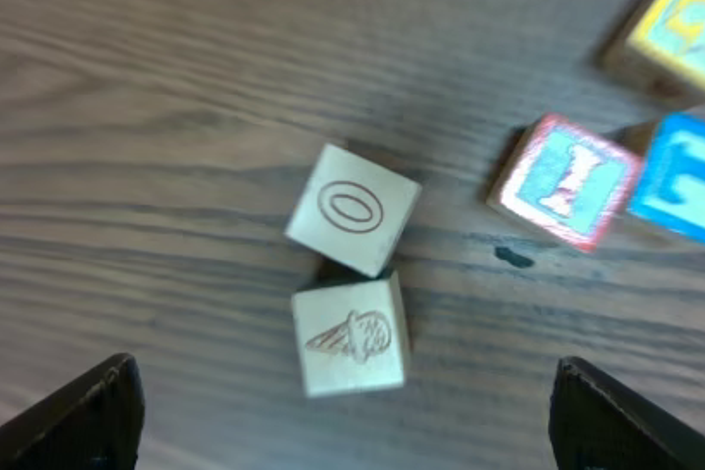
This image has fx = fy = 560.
Compared with the pale block at pixel column 698, row 35, is the red-bordered block at pixel column 564, row 185 on the right or the left in the picture? Format: JSON
=> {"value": "left"}
Is the red-bordered block at pixel column 564, row 185 too broad to fit between fingers with a 1 centimetre opening? Format: JSON
=> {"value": true}
Image question: is the red-bordered block at pixel column 564, row 185 up or down from the pale block at pixel column 698, row 35? Format: JSON
=> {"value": "down"}
